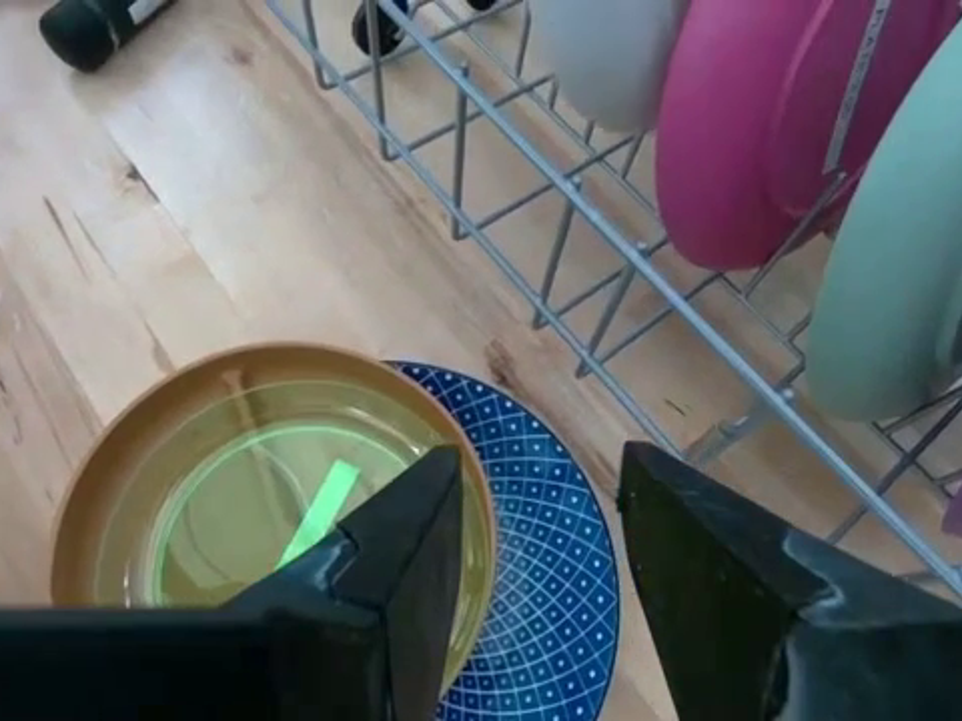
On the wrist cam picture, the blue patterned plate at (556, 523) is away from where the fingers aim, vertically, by 0.127 m down.
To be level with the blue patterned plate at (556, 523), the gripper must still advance 0.166 m.
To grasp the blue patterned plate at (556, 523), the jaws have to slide right.
